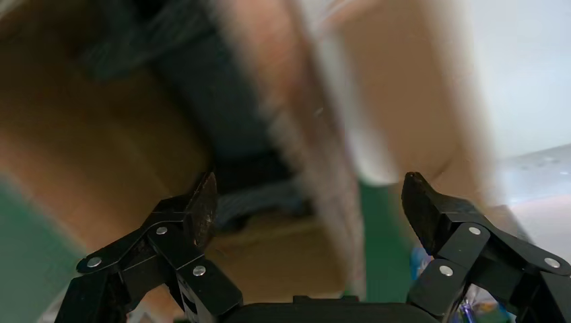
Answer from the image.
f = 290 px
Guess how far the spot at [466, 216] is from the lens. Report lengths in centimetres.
Approximately 11.4 centimetres
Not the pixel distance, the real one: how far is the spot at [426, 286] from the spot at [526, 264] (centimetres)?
Approximately 4.0 centimetres
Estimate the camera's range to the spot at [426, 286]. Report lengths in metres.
Approximately 0.079 metres
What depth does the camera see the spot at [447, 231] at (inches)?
Approximately 4.5 inches
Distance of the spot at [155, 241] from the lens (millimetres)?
Approximately 100 millimetres
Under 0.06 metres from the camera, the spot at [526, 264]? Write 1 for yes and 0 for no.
0
